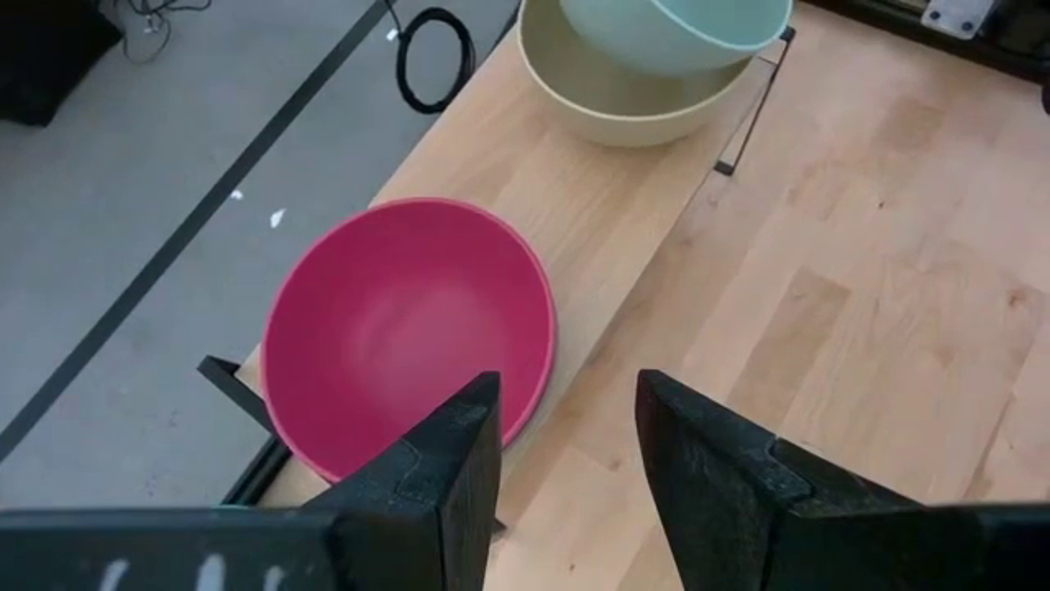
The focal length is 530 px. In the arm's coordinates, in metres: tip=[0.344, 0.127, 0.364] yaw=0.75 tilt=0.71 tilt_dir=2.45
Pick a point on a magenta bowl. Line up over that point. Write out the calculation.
Magenta bowl: at (409, 335)
Going straight down, the gripper lands at: (590, 473)
Gap right in the image ~ -0.101 m
Gap up in the image ~ 0.068 m
Image right, in the arm's axes = (cos(yaw), sin(yaw)) = (cos(0.75), sin(0.75)) = (0.732, 0.682)
Image up, in the arm's axes = (-sin(yaw), cos(yaw)) = (-0.682, 0.732)
Move = gap right * image right + gap up * image up = -0.101 * (0.732, 0.682) + 0.068 * (-0.682, 0.732) = (-0.120, -0.019) m
Target = tip + move = (0.344, 0.127) + (-0.120, -0.019) = (0.224, 0.108) m
Length of the move = sqrt((-0.120)**2 + (-0.019)**2) = 0.121 m
Lined up before moving (within 0.02 m)? 0.121 >= 0.02, so no
